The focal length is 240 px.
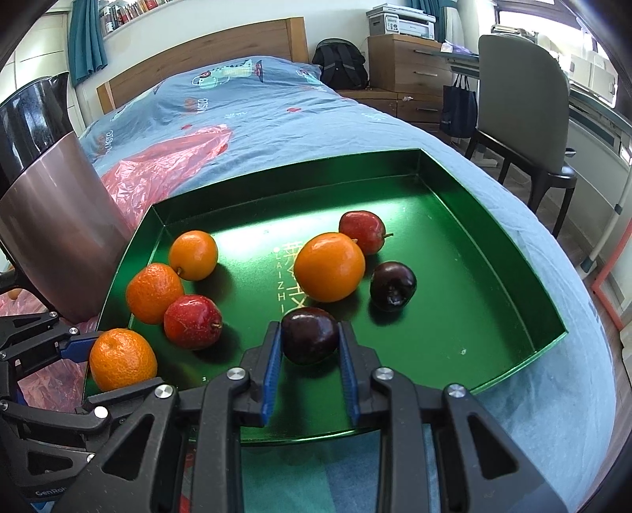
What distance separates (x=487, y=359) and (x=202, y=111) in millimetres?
1150

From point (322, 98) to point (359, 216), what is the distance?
72.0 cm

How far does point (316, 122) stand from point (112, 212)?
0.399 metres

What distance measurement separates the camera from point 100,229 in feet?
0.549

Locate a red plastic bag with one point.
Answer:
[166, 166]

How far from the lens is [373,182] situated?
9.25 inches

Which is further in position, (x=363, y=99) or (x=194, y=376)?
(x=363, y=99)

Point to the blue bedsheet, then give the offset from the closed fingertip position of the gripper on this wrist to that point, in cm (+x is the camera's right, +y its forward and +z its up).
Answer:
(257, 107), offset (-17.0, 53.9, 55.8)

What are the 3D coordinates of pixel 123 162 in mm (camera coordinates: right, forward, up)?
(-454, 428, 251)

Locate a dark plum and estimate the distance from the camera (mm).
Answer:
(310, 333), 109 mm

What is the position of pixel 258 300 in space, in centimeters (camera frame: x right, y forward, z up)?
(-3.4, 16.1, -2.4)

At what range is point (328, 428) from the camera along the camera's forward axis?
102 mm

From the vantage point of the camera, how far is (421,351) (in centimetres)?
12.2

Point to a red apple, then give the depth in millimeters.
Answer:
[360, 232], 156 millimeters

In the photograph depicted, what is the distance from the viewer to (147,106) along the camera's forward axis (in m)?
0.783

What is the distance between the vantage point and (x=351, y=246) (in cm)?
13.3

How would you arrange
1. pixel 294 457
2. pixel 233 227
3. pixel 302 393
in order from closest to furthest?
pixel 294 457 < pixel 302 393 < pixel 233 227

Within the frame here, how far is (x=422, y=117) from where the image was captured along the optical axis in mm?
1284

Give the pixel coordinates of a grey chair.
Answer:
[525, 118]

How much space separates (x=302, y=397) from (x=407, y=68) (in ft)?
5.612

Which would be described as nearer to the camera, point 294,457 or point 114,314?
point 294,457

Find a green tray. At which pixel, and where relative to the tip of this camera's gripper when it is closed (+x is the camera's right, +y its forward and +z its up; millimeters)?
(493, 252), offset (137, 14, 46)

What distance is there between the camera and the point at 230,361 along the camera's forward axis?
5.26 inches
